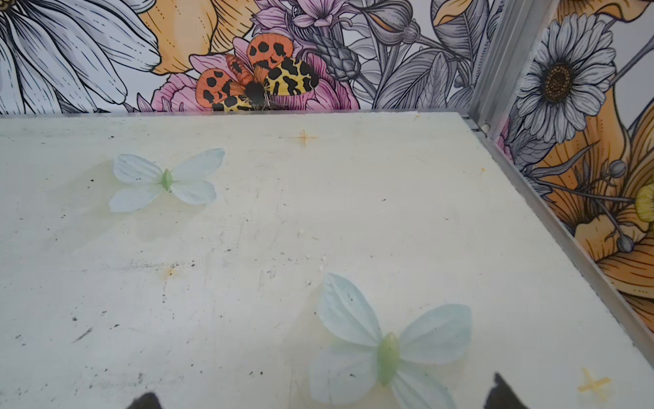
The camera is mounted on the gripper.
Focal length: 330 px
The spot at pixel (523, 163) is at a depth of 16.1 in.
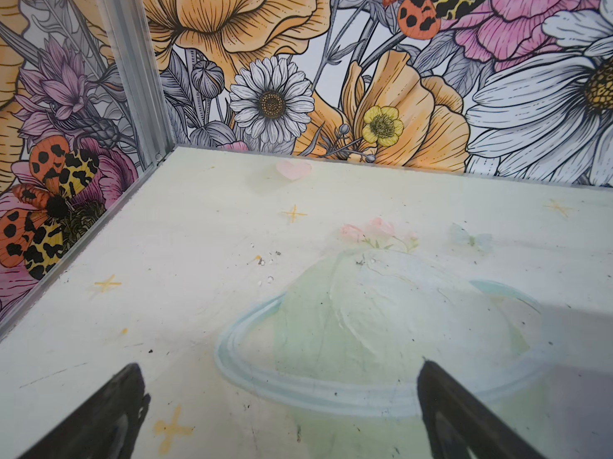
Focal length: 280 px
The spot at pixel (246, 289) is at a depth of 9.7 in.
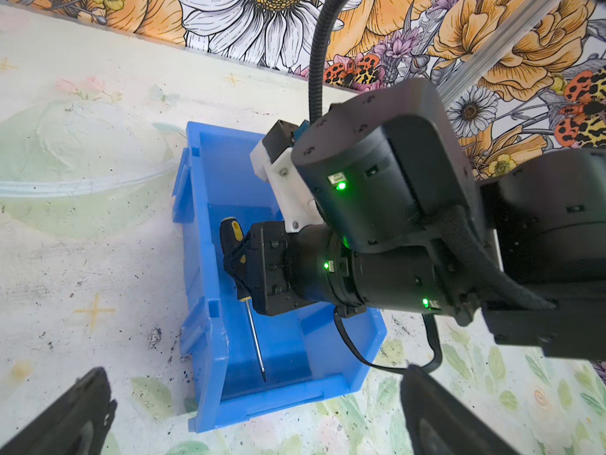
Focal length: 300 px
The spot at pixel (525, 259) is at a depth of 5.6 in.
